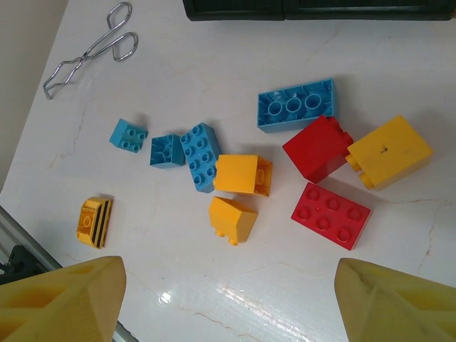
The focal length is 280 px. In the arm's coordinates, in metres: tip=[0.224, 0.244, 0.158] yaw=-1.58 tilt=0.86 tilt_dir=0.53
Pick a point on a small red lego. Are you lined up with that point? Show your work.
Small red lego: at (333, 216)
Where the gripper would land if lowered straight down: (326, 254)
Offset right in the picture ≈ 0.011 m
Offset up in the picture ≈ 0.027 m
Picture right, in the arm's axes = (cos(yaw), sin(yaw)) = (cos(-1.58), sin(-1.58)) = (-0.009, -1.000)
Picture up, in the arm's axes = (-sin(yaw), cos(yaw)) = (1.000, -0.009)
Move = offset right × picture right + offset up × picture up = 0.011 × (-0.009, -1.000) + 0.027 × (1.000, -0.009) = (0.027, -0.011) m
Target = tip + move = (0.224, 0.244) + (0.027, -0.011) = (0.251, 0.233) m
Distance to move = √(0.027² + (-0.011)²) = 0.029 m
Lined up (within 0.02 m)? 0.029 ≥ 0.02, so no
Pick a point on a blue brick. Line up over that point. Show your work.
Blue brick: at (200, 144)
Where the gripper would land if lowered straight down: (326, 254)
Offset right in the picture ≈ -0.109 m
Offset up in the picture ≈ 0.102 m
Picture right, in the arm's axes = (cos(yaw), sin(yaw)) = (cos(-1.58), sin(-1.58)) = (-0.009, -1.000)
Picture up, in the arm's axes = (-sin(yaw), cos(yaw)) = (1.000, -0.009)
Move = offset right × picture right + offset up × picture up = -0.109 × (-0.009, -1.000) + 0.102 × (1.000, -0.009) = (0.103, 0.108) m
Target = tip + move = (0.224, 0.244) + (0.103, 0.108) = (0.327, 0.352) m
Distance to move = √(0.103² + 0.108²) = 0.149 m
Lined up already (within 0.02 m)? 0.149 ≥ 0.02, so no
